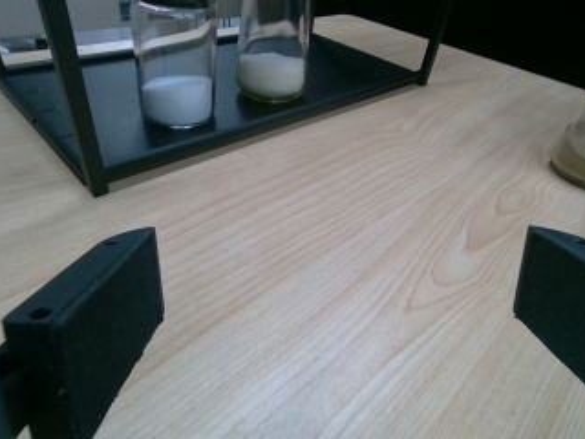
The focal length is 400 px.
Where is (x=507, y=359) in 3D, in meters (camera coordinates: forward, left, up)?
(0.197, -0.108, -0.070)

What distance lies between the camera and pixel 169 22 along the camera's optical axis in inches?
11.01

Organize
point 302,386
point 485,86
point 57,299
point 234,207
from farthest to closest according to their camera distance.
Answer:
point 485,86 > point 234,207 > point 302,386 > point 57,299

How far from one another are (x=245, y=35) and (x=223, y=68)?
90mm

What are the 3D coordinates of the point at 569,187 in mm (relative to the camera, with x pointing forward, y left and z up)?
(337, -237, 27)

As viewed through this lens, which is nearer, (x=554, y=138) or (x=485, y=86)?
(x=554, y=138)

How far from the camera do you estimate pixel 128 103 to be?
35.3 centimetres

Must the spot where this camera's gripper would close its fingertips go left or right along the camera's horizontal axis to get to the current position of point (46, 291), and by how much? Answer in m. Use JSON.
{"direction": "left", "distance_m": 0.052}

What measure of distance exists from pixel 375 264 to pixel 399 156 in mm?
141

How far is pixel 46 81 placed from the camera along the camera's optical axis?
365 mm

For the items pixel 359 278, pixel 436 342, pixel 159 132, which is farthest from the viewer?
pixel 159 132

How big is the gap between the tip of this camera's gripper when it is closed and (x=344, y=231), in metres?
0.150

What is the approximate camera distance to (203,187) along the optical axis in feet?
0.928

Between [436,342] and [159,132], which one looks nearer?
[436,342]

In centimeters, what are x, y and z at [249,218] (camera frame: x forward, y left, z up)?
(26.2, 2.8, 0.1)

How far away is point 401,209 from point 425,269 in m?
0.059

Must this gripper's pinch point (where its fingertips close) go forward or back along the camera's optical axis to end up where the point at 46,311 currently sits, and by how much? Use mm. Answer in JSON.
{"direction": "back", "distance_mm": 52}

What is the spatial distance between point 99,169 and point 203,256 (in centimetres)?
9.5

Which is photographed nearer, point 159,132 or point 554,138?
point 159,132

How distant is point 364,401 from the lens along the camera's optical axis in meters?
0.173

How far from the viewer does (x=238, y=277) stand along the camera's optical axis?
0.222 metres

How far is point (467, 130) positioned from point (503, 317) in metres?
0.245

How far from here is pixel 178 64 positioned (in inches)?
11.76

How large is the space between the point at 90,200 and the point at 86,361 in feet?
0.727

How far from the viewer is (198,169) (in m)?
0.300

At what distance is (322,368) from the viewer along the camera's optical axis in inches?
7.22

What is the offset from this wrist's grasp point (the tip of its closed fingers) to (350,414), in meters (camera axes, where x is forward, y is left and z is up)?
(0.054, -0.014, -0.075)
